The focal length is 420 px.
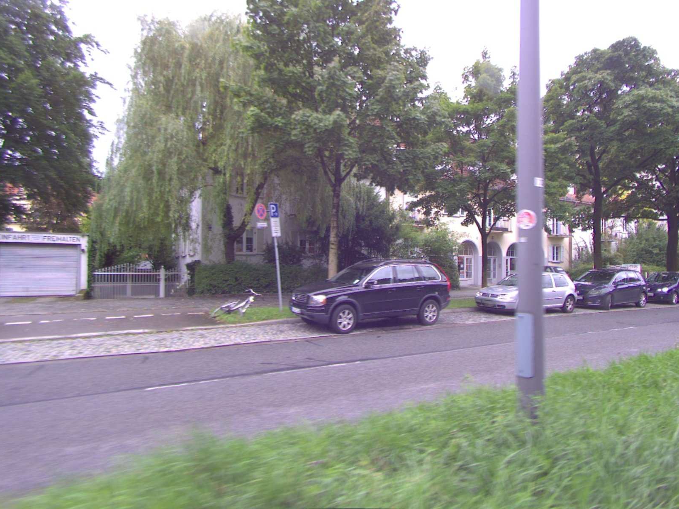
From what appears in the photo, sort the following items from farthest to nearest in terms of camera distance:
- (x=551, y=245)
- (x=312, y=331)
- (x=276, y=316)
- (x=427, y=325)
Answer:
(x=551, y=245) → (x=276, y=316) → (x=427, y=325) → (x=312, y=331)

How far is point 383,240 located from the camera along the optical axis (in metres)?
23.0

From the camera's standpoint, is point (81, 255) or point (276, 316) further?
point (81, 255)

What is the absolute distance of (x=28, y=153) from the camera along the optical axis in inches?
692

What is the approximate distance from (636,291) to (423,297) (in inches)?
471

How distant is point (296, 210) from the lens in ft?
64.8

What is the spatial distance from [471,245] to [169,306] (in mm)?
23962

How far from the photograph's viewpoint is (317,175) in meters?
17.6

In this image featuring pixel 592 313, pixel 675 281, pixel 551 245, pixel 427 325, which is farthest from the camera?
pixel 551 245

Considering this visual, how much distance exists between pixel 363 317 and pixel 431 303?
6.74 feet

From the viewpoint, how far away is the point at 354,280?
10589 millimetres

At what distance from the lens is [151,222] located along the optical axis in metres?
19.4

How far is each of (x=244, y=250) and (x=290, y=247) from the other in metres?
3.13

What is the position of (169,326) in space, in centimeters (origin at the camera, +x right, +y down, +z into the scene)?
(-408, 166, 1019)

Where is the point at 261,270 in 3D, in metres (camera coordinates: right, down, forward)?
(-3.61, 0.74, 19.61)

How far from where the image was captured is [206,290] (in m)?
18.5

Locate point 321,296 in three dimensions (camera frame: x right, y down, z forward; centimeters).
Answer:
(-42, 98, 1009)

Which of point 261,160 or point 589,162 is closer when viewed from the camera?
point 261,160

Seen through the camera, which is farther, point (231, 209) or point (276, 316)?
point (231, 209)

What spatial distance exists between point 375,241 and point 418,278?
10.8 m

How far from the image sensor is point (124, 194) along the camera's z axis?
1477 centimetres

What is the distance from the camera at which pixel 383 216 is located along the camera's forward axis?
828 inches

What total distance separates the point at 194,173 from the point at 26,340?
893cm
